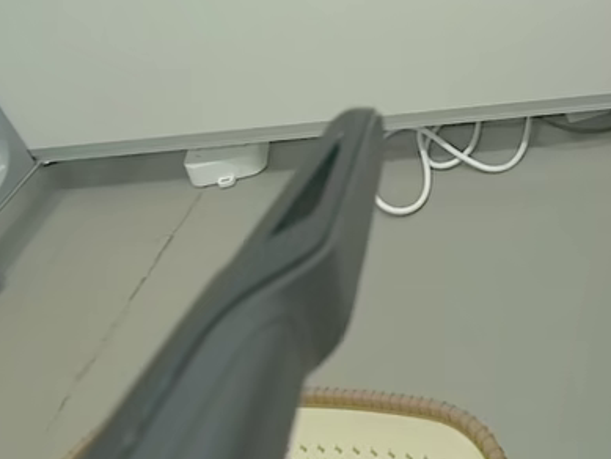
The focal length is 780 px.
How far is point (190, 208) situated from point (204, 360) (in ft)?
3.016

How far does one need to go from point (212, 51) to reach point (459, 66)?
10.34 inches

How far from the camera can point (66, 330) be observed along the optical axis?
900mm

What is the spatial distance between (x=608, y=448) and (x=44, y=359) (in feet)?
1.828

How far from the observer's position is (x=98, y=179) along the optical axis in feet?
3.578

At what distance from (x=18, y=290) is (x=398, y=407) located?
1.984 ft

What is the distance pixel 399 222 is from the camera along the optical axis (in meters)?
0.846

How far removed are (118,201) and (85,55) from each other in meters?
0.198

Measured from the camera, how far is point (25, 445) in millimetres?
808

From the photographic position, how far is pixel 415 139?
0.950 metres

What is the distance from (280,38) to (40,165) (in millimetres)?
390

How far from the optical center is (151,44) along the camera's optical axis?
0.878 meters

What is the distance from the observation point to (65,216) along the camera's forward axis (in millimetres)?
1055

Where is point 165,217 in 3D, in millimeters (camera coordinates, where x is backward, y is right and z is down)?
(-990, -156, -18)

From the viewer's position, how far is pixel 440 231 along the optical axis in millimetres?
818

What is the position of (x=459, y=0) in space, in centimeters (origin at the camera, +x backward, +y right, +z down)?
(-73.6, 14.3, -22.4)

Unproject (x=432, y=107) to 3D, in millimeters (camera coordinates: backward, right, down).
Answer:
(-842, 133, -131)

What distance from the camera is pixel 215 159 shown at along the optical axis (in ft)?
3.256
